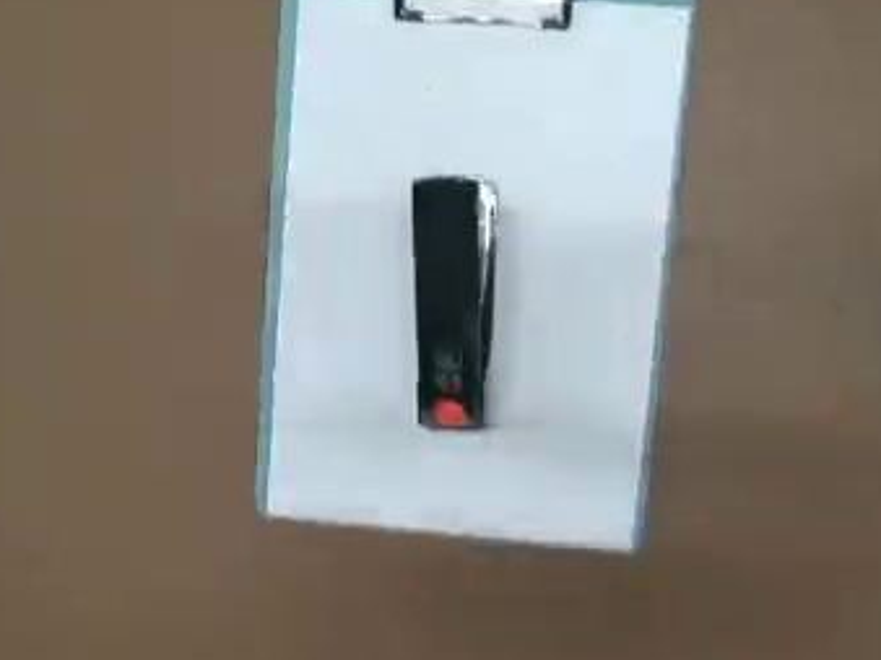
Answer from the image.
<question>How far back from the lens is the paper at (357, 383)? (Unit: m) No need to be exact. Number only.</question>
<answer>0.57</answer>
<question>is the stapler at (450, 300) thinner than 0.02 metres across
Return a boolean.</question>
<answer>false</answer>
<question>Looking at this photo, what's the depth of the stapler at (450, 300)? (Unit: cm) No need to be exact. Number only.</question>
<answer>51</answer>
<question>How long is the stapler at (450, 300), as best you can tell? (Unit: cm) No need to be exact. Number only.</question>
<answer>13</answer>
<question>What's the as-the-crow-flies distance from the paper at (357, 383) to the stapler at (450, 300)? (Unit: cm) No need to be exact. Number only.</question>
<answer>9</answer>
